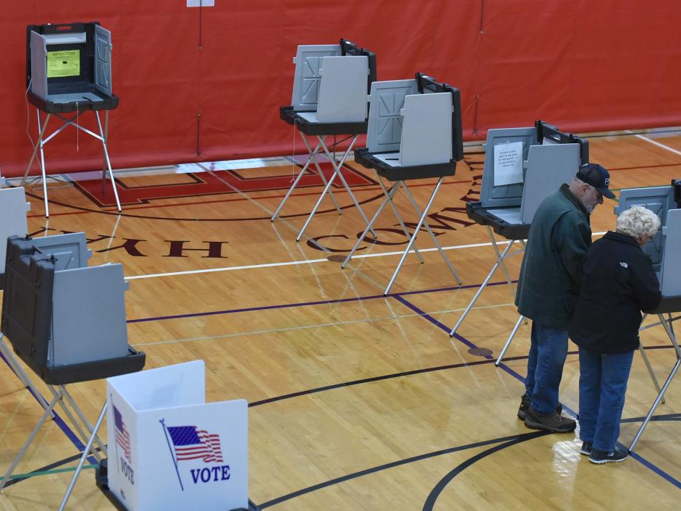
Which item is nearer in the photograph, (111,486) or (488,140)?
(111,486)

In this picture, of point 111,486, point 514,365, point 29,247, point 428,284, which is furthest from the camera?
point 428,284

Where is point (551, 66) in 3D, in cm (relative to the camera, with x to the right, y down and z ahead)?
(218, -195, 2508)

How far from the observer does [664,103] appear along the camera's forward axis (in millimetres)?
26181

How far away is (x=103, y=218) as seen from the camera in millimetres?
19527

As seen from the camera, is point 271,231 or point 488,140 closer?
point 488,140

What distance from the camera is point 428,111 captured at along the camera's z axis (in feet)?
54.0

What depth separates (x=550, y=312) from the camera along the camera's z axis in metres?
12.4

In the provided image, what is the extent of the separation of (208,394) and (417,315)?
277 cm

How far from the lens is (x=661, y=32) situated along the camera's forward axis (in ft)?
84.3

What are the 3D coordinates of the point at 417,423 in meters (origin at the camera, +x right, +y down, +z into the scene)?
(0.41, 0.90, 12.94)

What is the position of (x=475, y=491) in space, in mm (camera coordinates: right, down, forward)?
(642, 1128, 11581)

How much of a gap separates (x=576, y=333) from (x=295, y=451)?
1545mm

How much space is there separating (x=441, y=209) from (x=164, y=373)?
11.3m

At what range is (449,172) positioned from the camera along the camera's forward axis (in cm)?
1681

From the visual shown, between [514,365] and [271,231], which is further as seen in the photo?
[271,231]

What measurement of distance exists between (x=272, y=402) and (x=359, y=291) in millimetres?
3464

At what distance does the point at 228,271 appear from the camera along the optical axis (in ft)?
56.9

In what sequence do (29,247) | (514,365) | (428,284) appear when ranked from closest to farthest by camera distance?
(29,247) < (514,365) < (428,284)

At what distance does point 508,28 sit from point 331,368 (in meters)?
10.8

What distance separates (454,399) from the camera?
1356 centimetres

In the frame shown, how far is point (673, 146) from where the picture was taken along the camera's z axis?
2483cm

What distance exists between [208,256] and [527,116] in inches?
311
